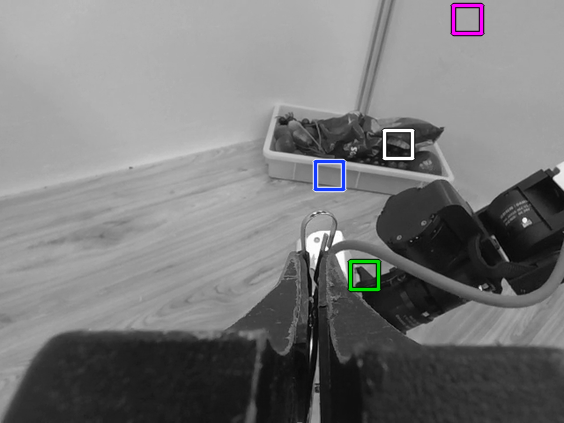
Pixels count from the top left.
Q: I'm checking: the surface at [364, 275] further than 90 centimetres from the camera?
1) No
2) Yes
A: 1
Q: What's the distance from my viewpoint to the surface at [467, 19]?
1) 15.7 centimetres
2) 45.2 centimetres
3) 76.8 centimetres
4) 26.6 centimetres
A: 3
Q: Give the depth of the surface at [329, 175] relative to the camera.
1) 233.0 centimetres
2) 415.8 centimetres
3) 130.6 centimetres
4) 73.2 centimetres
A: 4
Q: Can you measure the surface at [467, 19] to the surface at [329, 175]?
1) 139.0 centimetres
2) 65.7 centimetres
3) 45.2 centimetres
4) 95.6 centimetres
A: 3
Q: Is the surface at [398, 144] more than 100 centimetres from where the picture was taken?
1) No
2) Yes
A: 1
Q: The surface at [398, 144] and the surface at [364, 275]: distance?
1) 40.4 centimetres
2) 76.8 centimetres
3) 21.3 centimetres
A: 1
